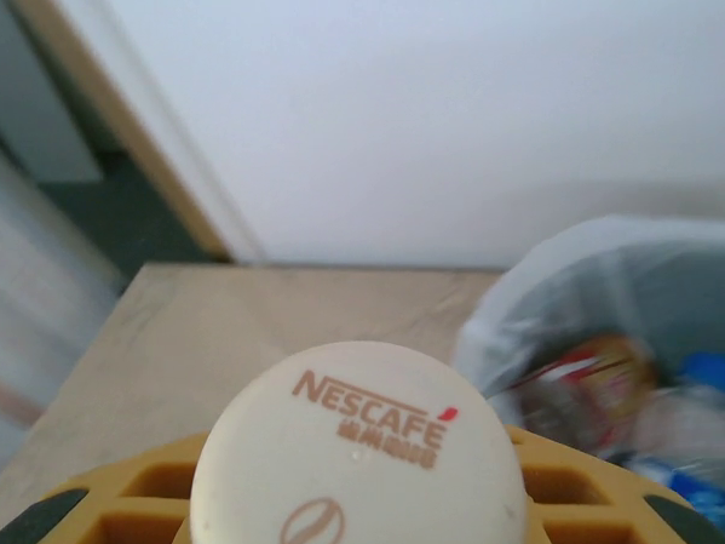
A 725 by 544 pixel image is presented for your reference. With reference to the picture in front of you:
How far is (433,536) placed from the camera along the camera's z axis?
5.0 cm

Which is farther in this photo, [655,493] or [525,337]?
[525,337]

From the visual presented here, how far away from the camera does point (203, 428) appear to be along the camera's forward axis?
24.90 inches

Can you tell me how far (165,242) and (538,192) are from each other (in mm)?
2103

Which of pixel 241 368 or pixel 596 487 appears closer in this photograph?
pixel 596 487

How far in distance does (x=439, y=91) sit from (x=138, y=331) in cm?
61.2

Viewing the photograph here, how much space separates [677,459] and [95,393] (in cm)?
75.0

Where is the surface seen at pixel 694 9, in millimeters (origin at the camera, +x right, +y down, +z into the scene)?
(264, -209, 373)

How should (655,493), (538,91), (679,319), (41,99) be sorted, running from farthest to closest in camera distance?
(41,99), (538,91), (679,319), (655,493)

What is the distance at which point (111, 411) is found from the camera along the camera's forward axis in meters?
0.69

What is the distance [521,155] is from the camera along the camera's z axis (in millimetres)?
527

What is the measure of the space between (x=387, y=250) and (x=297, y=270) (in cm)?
15.7

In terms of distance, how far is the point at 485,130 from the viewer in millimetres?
514

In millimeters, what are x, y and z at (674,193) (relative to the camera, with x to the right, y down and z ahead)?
(337, -85, 508)

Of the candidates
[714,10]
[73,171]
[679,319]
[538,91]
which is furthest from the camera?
[73,171]

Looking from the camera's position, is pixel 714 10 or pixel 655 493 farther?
pixel 714 10

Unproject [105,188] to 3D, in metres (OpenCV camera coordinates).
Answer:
(-1.542, -0.503, 2.848)

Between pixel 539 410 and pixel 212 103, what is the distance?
1.699 feet

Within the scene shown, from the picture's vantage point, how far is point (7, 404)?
2.452ft

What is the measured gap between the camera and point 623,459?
279 millimetres

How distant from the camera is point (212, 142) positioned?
65.1 cm

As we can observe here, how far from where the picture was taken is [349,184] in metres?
0.64

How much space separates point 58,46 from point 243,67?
0.25m
